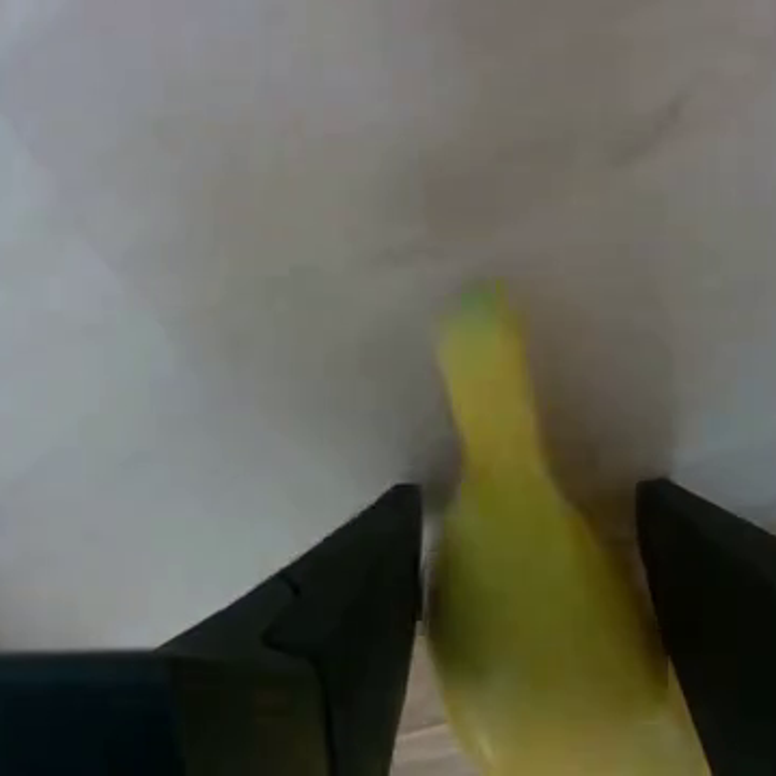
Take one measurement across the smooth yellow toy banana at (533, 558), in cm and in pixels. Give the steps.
True size ≈ 2.5 cm
Opposite edges: (429, 604), (591, 533)
Size in the image = √((591 - 429)² + (604 - 533)²) = 177 px
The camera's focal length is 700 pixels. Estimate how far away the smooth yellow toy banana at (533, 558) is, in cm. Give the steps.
Distance from the camera = focal length × true size / size in the image = 700 × 2.5 / 177 = 9.9 cm
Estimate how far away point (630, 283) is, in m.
0.092
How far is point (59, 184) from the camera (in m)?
0.090
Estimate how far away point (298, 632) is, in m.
0.062
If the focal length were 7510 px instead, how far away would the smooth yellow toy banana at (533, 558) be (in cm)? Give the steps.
Distance from the camera = focal length × true size / size in the image = 7510 × 2.5 / 177 = 106.1 cm
